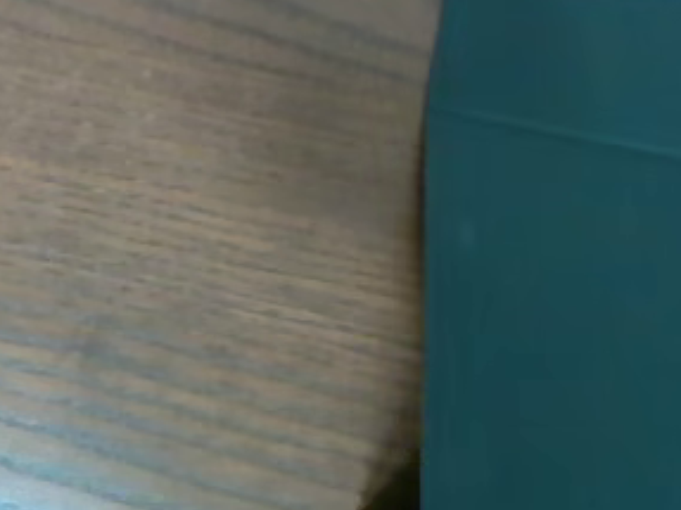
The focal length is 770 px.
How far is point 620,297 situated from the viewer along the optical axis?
0.293m

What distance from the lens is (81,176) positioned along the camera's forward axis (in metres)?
0.295

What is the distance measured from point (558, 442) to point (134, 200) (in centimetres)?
17.5

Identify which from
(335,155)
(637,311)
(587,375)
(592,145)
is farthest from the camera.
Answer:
(592,145)

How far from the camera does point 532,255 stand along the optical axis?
29.5 centimetres

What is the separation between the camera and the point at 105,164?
0.297 m

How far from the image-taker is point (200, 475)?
0.288 meters

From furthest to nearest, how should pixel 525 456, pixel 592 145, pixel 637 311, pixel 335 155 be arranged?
pixel 592 145
pixel 335 155
pixel 637 311
pixel 525 456

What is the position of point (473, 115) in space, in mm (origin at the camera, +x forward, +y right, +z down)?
(329, 52, -56)

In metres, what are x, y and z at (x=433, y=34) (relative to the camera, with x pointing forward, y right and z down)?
(0.331, 0.036, -0.089)

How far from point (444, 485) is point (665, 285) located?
0.406ft

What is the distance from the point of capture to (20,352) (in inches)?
11.04

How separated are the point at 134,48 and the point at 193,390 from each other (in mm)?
139

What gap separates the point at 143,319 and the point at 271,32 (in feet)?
0.417

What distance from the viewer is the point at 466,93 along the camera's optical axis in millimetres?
330

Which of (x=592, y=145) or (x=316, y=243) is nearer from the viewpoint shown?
(x=316, y=243)

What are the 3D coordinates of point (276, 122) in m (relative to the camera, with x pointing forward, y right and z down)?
(0.313, -0.027, -0.053)

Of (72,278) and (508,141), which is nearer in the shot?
(72,278)

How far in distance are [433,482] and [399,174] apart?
133 millimetres

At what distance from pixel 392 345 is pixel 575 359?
0.224 ft

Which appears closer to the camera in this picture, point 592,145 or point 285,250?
point 285,250

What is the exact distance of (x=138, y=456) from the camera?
11.18 inches

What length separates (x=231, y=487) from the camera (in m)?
0.289
